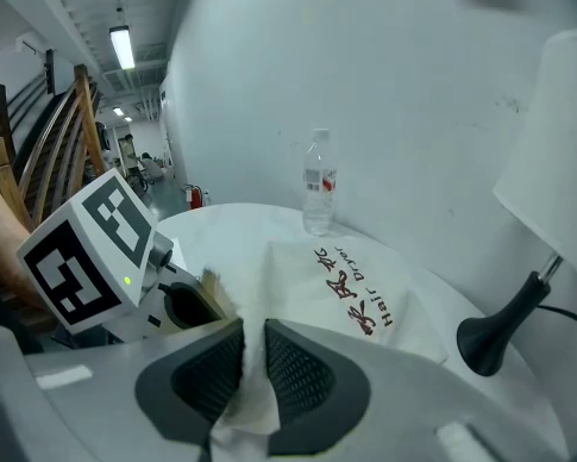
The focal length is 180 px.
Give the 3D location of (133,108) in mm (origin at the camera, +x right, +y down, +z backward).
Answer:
(-3411, -2861, -2743)

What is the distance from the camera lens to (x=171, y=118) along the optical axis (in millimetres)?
2074

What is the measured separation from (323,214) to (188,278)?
0.302 m

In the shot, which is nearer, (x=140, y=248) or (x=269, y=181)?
(x=140, y=248)

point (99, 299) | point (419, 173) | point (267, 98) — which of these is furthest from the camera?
point (267, 98)

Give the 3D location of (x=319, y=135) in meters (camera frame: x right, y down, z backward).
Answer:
(0.062, -0.182, -0.324)

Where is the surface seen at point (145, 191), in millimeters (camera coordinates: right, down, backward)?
(-2897, -844, -2970)

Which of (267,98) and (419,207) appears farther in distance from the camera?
(267,98)

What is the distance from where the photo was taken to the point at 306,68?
37.8 centimetres

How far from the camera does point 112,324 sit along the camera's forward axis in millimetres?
73

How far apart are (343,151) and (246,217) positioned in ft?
0.992

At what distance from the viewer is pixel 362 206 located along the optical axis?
41.1 centimetres

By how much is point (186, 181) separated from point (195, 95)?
1638 millimetres

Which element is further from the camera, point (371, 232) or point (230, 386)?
point (371, 232)

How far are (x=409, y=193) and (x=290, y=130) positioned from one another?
1.217 feet

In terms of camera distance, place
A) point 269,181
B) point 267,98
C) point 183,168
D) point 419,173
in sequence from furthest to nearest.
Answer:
point 183,168 > point 269,181 > point 267,98 > point 419,173

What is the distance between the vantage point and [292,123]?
1.617 feet

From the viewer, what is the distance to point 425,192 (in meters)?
0.292

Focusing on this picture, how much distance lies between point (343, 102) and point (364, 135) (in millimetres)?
90

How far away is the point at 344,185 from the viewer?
0.432 meters

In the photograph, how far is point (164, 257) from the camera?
123 mm

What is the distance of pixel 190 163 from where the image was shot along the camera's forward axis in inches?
73.44

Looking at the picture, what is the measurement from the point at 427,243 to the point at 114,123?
17.539 ft
